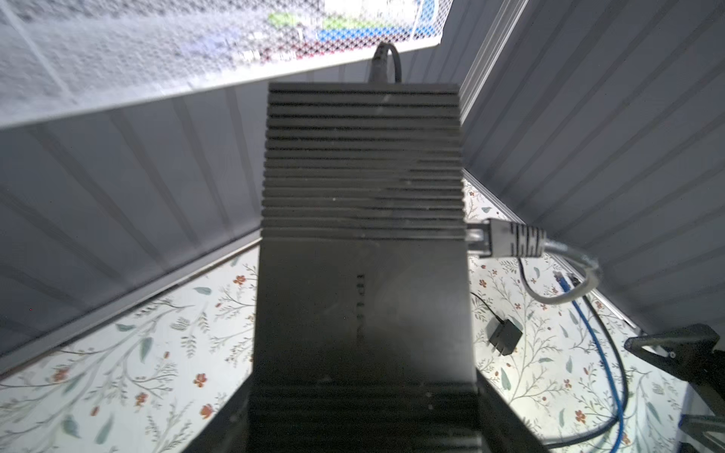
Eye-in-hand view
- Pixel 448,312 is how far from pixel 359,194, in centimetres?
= 4.3
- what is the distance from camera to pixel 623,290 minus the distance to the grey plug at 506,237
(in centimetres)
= 51.1
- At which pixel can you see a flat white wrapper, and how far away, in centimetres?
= Can't see any flat white wrapper.
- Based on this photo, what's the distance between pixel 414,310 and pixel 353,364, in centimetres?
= 2.3
